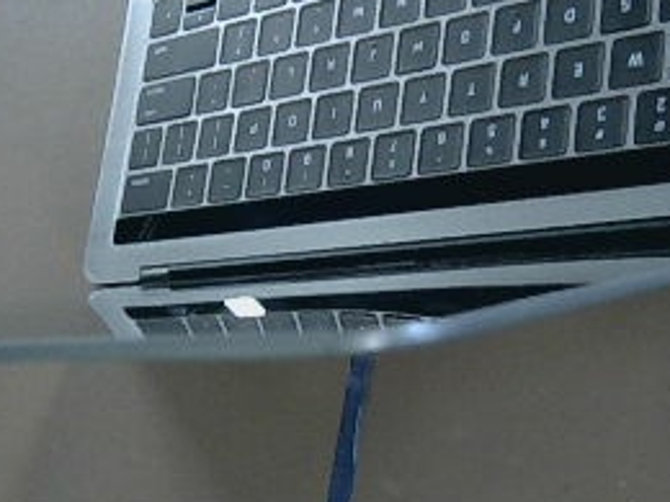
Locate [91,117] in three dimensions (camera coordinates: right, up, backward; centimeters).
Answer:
(-10.3, 5.6, -52.3)

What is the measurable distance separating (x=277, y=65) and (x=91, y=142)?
0.363ft

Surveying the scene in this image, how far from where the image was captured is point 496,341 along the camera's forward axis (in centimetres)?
36.1

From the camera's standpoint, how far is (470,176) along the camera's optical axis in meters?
0.374

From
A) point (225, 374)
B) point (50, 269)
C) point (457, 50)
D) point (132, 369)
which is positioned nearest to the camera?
point (457, 50)

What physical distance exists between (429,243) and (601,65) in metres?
0.075

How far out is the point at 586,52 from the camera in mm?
361

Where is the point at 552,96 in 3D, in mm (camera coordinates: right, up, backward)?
(66, 47, -364)

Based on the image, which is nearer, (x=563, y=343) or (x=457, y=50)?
(x=563, y=343)

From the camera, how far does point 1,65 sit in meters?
0.579

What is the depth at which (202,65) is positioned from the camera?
472 millimetres

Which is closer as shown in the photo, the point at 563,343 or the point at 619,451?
the point at 619,451

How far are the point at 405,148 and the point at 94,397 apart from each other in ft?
0.547

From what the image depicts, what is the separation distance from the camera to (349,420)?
38.7 centimetres

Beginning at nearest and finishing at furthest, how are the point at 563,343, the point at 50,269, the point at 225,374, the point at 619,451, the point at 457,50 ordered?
the point at 619,451 → the point at 563,343 → the point at 457,50 → the point at 225,374 → the point at 50,269

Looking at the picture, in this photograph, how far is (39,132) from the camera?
1.785ft

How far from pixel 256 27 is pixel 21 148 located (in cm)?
14.7

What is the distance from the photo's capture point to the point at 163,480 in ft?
1.418

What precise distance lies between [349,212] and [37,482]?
0.584ft

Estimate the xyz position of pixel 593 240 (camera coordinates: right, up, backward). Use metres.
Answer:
(0.074, 0.003, -0.339)

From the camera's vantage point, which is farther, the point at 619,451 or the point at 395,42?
the point at 395,42

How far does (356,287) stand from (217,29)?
0.448 ft

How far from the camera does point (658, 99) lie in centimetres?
33.9
